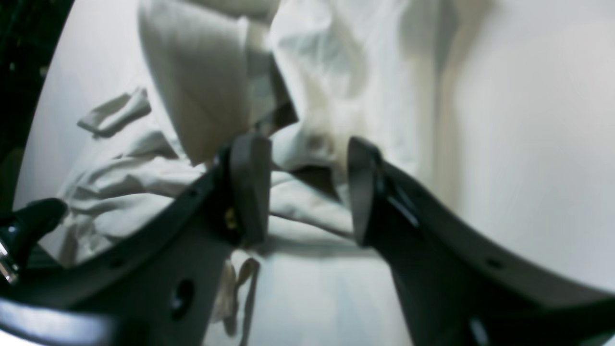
Estimate the distance from the camera to pixel 260,290.
A. 0.104 m
B. 0.226 m
Answer:
B
How far away from the viewer does pixel 365,306 sit?
A. 0.187 m
B. 0.086 m
Answer:
A
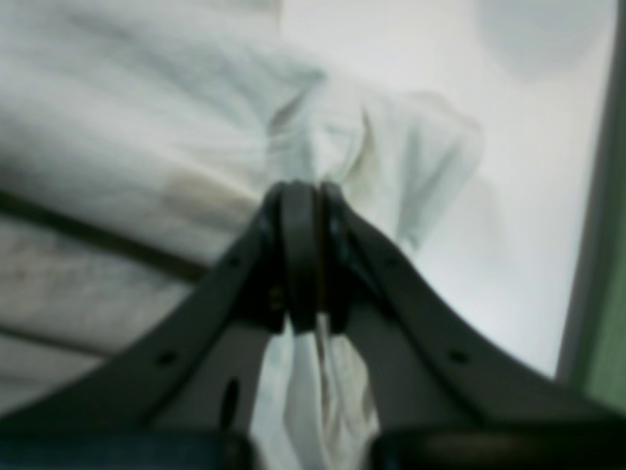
Estimate the distance from the camera to pixel 473,102.
A. 0.274 m
B. 0.176 m
Answer:
B
How far away from the viewer does pixel 485,202 sit?
A. 0.282 m
B. 0.110 m
C. 0.176 m
Answer:
C
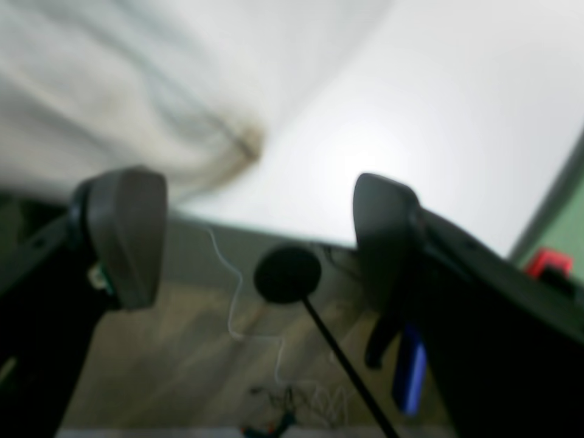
Estimate the distance from the camera to pixel 401,151.
A. 0.183 m
B. 0.401 m
Answer:
A
How far away from the viewer does pixel 213,336 sit?
A. 2.314 m
B. 1.124 m
C. 4.764 m
Answer:
B
